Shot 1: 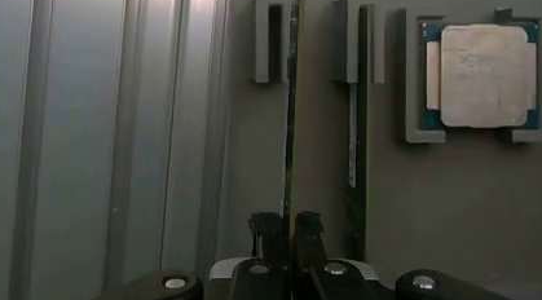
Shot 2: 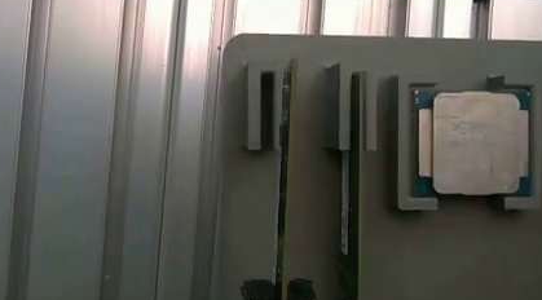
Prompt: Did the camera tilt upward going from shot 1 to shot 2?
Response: yes

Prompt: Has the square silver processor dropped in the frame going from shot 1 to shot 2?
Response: yes

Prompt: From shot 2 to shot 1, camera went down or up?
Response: down

